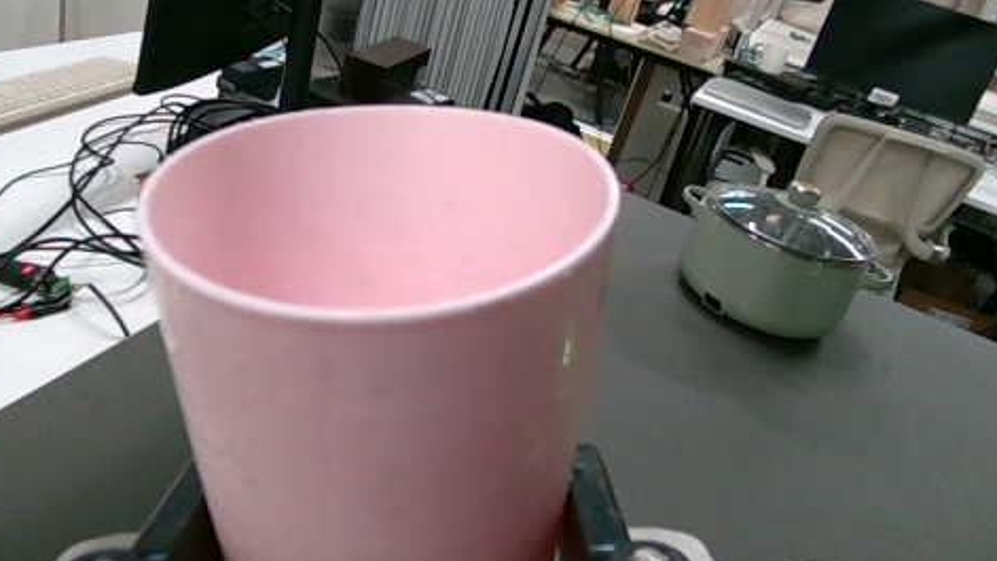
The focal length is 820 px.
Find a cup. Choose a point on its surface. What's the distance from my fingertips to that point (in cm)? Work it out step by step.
Where the fingertips would meet: pixel (399, 520), depth ≈ 16.4 cm
Cup: pixel (382, 371), depth ≈ 9.4 cm
Ahead = object depth - fingertip depth = 9.4 - 16.4 = -7.0 cm
Right of the fingertips ≈ 0.2 cm
Down from the fingertips ≈ -4.4 cm
Straight-line distance = sqrt(ahead^2 + right^2 + down^2) = sqrt((-7.0)^2 + 0.2^2 + (-4.4)^2) = 8.3 cm
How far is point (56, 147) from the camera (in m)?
1.12
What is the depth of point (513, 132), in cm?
14.7
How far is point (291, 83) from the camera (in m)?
1.20
